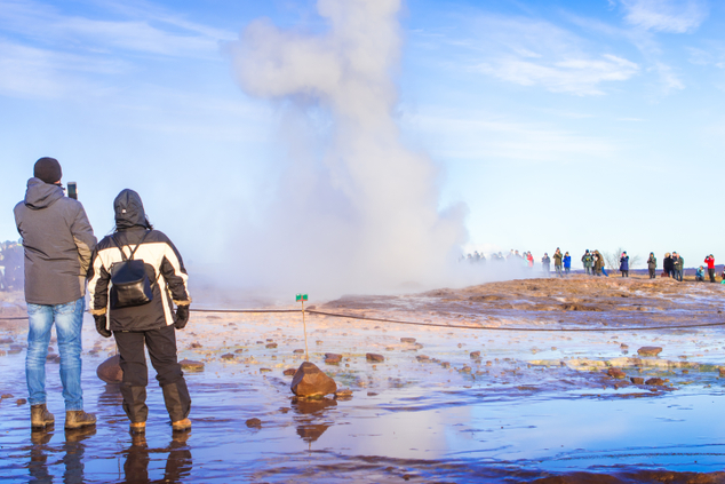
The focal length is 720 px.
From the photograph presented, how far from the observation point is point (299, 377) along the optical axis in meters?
8.32

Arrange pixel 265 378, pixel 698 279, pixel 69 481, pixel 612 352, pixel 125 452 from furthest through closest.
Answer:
1. pixel 698 279
2. pixel 612 352
3. pixel 265 378
4. pixel 125 452
5. pixel 69 481

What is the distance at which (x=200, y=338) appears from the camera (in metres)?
16.3

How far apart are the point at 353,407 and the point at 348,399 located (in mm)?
505

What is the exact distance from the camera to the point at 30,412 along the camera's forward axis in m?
6.93

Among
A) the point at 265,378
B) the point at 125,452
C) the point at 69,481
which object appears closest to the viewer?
the point at 69,481

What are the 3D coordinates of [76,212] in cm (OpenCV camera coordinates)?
(-272, -28, 666)

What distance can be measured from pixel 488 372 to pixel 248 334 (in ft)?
26.6

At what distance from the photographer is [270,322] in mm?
21732

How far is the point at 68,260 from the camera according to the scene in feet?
21.5

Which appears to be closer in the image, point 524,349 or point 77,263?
point 77,263

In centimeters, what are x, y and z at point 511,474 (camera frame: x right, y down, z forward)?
(100, 157, 500)

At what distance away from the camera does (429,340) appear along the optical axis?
51.8 feet

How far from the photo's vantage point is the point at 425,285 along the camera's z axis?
4467 centimetres

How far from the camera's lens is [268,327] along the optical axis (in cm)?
1958

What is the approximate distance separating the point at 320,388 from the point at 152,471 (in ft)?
11.2

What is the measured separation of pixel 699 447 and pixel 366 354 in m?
7.38

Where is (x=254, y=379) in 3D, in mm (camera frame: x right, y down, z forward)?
(-1482, 1868, 9808)

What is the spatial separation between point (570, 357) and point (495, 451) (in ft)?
24.7

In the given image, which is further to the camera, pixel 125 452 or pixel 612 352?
pixel 612 352

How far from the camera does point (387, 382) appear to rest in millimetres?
9505

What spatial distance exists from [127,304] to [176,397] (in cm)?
96

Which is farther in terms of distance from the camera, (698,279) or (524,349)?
(698,279)
